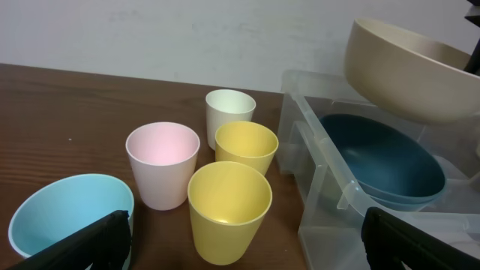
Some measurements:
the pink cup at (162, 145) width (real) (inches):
2.4
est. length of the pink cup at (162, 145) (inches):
3.9
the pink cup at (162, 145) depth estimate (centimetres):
29.5
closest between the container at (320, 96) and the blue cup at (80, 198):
blue cup
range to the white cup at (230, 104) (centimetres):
39.0
